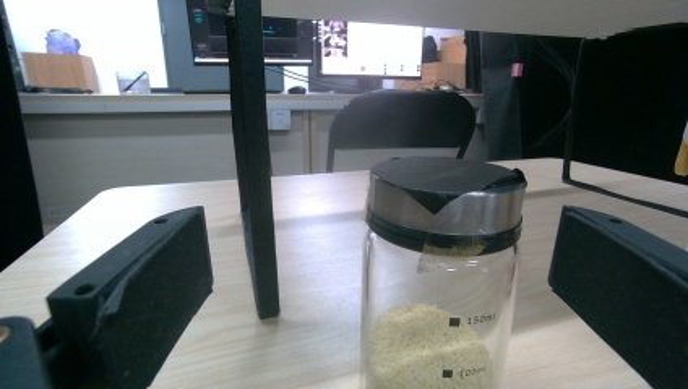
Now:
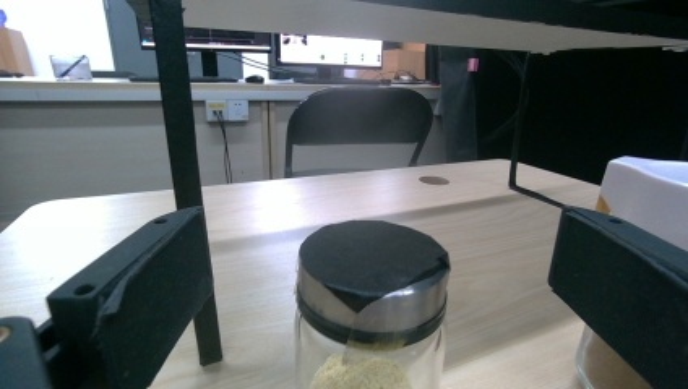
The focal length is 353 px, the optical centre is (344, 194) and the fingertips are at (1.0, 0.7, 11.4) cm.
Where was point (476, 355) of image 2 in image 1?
[540, 323]
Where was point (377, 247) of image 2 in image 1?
[447, 161]
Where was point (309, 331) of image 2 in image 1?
[378, 255]
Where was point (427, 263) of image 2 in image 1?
[502, 175]
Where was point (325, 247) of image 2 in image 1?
[396, 162]
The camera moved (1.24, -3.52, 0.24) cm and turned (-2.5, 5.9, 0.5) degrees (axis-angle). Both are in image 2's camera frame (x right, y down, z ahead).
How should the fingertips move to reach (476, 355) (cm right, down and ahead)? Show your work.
Match in image 1: (540, 323)
Lens distortion: small
Corrected for the turn = (540, 323) rotated by (2.5, -5.9, -0.5) degrees = (493, 299)
Disparity in y = 299 − 355 = -56 px
Pixels from centre = 299 − 194 = 105 px
Depth = (focal length × move down − pixels from centre × move ahead) / disparity = (353 × (-3.52) − 105 × 0.24) / (-56) = (-1242.56 − 25.2) / (-56) = -1267.76 / (-56) = 22.6 cm
Right of the camera = (x − centre x) × depth / focal length = (476 − 344) × 22.6 / 353 = 8.5 cm
Down from the camera = (y − centre y) × depth / focal length = (355 − 194) × 22.6 / 353 = 10.3 cm
From the fingertips = (right, down, depth) − fingertips = (8.5, 10.3, 22.6) − (1.0, 0.7, 11.4) = (7.5, 9.6, 11.2) cm
Between the fingers? no
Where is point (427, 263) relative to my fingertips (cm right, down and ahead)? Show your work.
Match in image 1: (502, 175)
Lens distortion: small
Corrected for the turn = (502, 175) rotated by (2.5, -5.9, -0.5) degrees = (460, 159)
Disparity in y = 159 − 263 = -104 px
Pixels from centre = 159 − 194 = -35 px
Depth = (focal length × move down − pixels from centre × move ahead) / disparity = (353 × (-3.52) − (-35) × 0.24) / (-104) = (-1242.56 − (-8.4)) / (-104) = -1234.16 / (-104) = 11.9 cm
Right of the camera = (x − centre x) × depth / focal length = (427 − 344) × 11.9 / 353 = 2.8 cm
Down from the camera = (y − centre y) × depth / focal length = (263 − 194) × 11.9 / 353 = 2.3 cm
From the fingertips = (right, down, depth) − fingertips = (2.8, 2.3, 11.9) − (1.0, 0.7, 11.4) = (1.8, 1.6, 0.5) cm
Between the fingers? maybe
